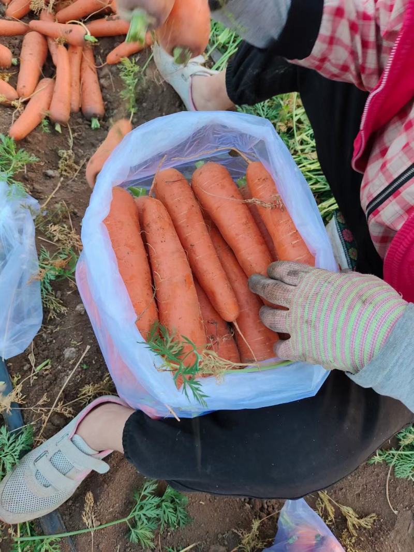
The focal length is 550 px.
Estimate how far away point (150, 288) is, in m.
0.715
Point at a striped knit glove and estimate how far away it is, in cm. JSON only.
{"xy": [328, 314], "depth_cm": 59.6}
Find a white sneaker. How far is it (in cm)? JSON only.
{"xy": [180, 73], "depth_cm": 93.6}
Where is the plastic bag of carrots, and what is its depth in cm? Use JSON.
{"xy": [195, 262], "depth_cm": 74.7}
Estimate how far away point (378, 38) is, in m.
0.589
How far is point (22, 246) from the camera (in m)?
0.806
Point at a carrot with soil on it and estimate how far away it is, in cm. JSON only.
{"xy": [172, 279], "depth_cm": 70.6}
